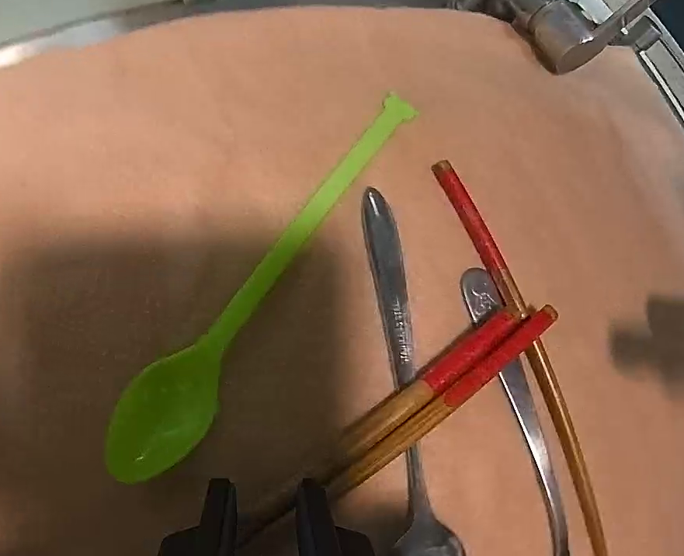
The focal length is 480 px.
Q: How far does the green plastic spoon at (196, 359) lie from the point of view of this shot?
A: 13.1 centimeters
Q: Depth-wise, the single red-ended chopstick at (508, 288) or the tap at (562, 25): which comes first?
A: the single red-ended chopstick
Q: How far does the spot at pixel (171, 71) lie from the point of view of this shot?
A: 17.0 centimeters
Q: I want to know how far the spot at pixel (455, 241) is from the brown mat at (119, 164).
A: 12.5 centimeters
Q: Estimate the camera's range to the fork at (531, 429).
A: 16.5 centimeters
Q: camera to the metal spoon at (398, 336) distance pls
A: 15.8 centimeters
